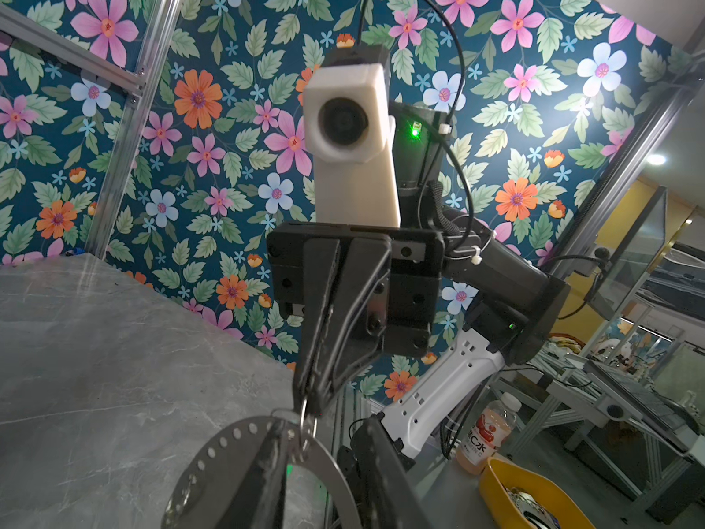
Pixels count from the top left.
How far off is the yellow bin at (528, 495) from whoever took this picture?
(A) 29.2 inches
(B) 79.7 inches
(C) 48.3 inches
A

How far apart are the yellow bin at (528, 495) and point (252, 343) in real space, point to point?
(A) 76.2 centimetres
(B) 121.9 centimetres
A

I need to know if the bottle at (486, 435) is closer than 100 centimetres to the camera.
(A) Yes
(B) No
A

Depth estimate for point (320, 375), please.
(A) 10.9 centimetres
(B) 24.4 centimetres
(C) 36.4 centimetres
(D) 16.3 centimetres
A

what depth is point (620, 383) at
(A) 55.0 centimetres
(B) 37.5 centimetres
A

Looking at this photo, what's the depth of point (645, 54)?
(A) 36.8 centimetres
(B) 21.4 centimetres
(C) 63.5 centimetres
C

